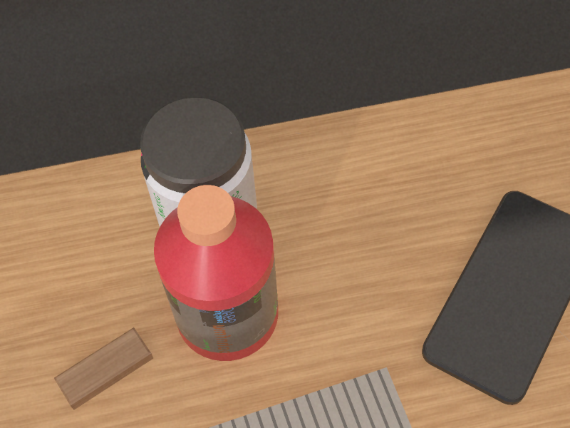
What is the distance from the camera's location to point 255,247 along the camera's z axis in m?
0.489

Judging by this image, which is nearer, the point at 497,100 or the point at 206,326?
the point at 206,326

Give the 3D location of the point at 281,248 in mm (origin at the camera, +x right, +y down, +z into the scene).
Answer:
(-2, 24, 607)

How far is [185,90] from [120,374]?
0.302 metres

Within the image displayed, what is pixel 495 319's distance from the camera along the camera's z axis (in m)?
0.569

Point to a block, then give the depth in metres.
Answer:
(103,368), 0.556 metres

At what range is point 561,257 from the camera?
590 mm

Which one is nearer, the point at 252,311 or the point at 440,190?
the point at 252,311

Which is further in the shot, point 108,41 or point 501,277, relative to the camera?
point 108,41

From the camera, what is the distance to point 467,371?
1.815 feet

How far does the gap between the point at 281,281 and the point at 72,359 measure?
0.145m

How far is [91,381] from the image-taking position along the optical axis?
552 mm

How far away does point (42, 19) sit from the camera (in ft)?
2.190

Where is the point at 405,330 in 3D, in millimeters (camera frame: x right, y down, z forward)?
(78, 75, 576)

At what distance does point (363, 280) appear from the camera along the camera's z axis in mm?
594

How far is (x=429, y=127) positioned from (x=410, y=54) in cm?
16.6

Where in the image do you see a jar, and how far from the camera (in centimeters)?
(195, 153), 53.4 centimeters

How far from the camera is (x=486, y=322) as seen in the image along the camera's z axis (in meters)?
0.568

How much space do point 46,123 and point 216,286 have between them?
358mm
